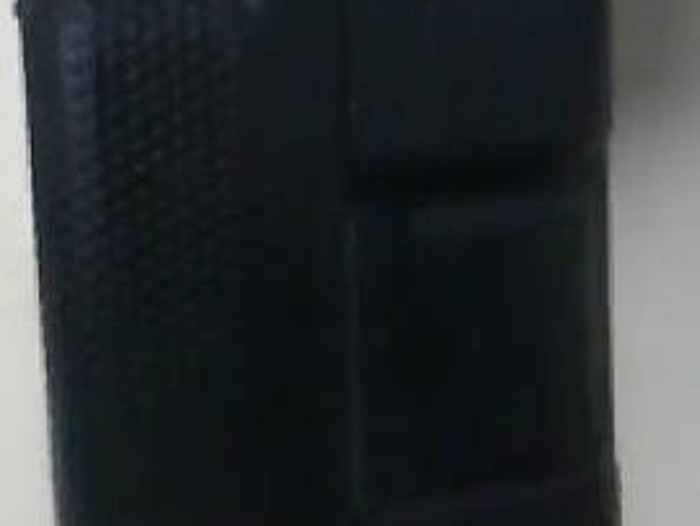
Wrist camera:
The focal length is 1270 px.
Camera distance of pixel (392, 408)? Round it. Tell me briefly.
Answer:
Along the camera's viewing axis, pixel (392, 408) is 12 cm out.
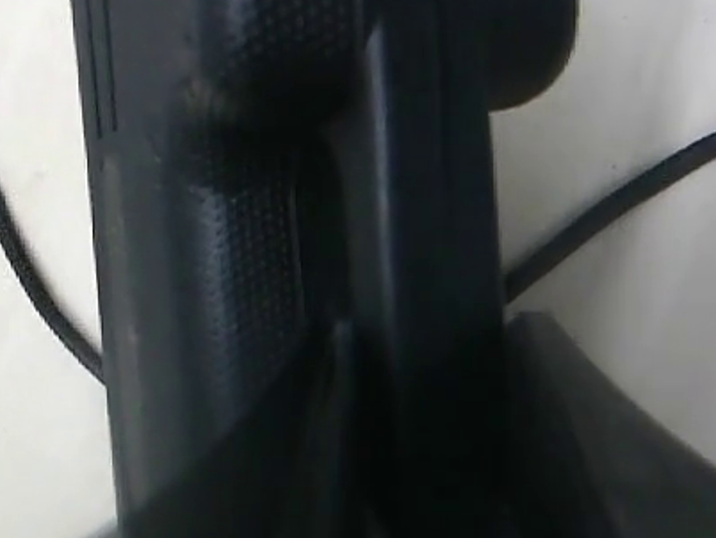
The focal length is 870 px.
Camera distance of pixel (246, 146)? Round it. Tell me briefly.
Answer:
Along the camera's viewing axis, pixel (246, 146) is 11 cm out.
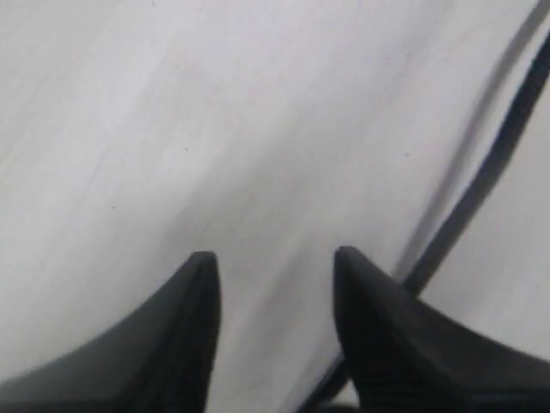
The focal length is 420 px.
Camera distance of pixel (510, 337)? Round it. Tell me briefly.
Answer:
Along the camera's viewing axis, pixel (510, 337) is 18 cm out.
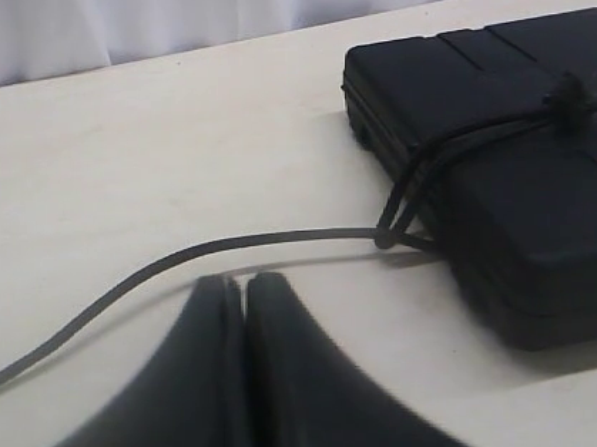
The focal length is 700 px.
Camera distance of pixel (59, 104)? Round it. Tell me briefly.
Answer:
Along the camera's viewing axis, pixel (59, 104) is 58 cm out.
